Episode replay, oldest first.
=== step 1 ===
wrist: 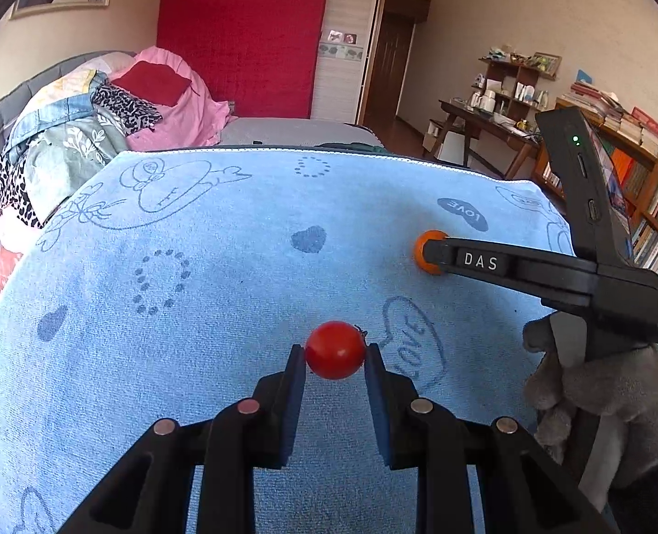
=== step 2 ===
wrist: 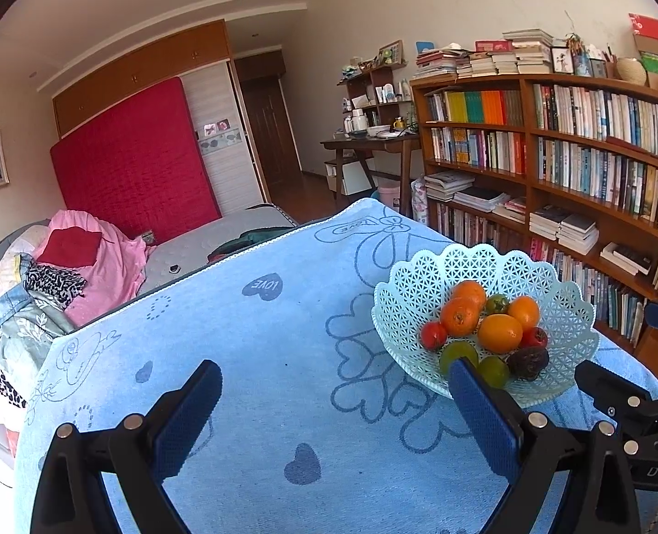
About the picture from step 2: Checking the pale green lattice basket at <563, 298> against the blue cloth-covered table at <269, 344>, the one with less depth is the pale green lattice basket.
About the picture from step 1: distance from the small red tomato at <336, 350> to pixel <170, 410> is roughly 0.10 m
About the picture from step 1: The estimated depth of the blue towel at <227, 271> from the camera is 0.21 m.
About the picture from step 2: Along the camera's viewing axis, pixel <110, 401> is 0.26 m out.
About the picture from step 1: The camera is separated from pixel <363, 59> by 2.63 m.
